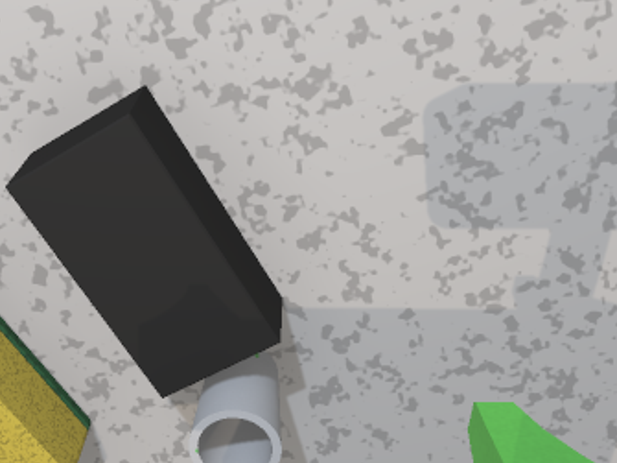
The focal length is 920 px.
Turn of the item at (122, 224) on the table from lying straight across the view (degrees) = 61
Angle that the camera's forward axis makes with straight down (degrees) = 24
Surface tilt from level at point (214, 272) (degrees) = 0
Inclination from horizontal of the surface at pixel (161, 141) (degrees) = 90
